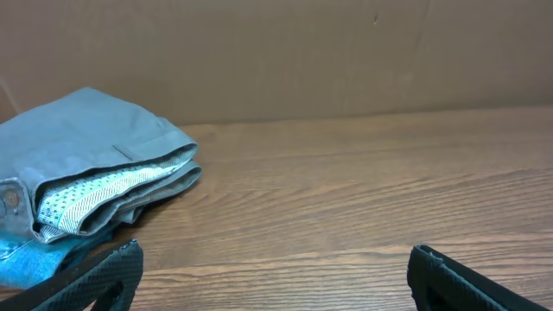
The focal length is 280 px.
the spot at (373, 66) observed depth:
581 millimetres.
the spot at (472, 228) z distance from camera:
334 millimetres.
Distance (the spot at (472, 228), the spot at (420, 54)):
392 millimetres.
